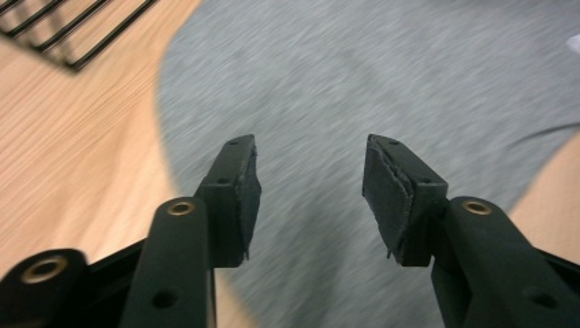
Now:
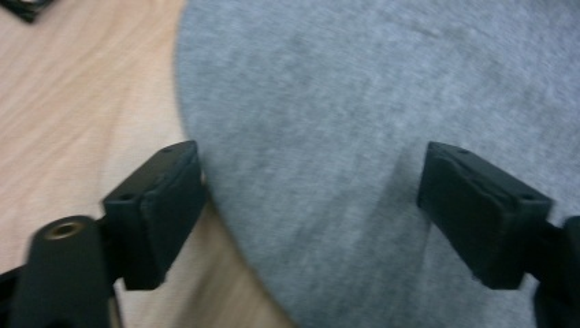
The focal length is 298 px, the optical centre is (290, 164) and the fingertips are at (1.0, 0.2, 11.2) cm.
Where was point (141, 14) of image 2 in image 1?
[143, 63]
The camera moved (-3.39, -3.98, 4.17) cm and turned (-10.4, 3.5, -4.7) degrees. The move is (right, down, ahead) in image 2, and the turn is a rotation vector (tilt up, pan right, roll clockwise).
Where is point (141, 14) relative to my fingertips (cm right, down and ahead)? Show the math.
Same point in image 1: (143, 63)
Lens distortion: small
Without the rotation = (143, 63) rotated by (10.4, -3.5, 4.7) degrees = (117, -21)
Parallax in y = -21 - 14 = -35 px
Pixels from centre = -21 - 164 = -185 px
Depth = (focal length * move down - pixels from centre * move ahead) / parallax = (298 * (-3.98) - (-185) * 4.17) / (-35) = (-1186.04 - (-771.45)) / (-35) = -414.59 / (-35) = 11.8 cm
Right of the camera = (x - centre x) * depth / focal length = (141 - 290) * 11.8 / 298 = -5.9 cm
Down from the camera = (y - centre y) * depth / focal length = (14 - 164) * 11.8 / 298 = -5.9 cm
Offset = (right, down, depth) - fingertips = (-5.9, -5.9, 11.8) - (1.0, 0.2, 11.2) = (-6.9, -6.1, 0.6) cm
Between the fingers? no
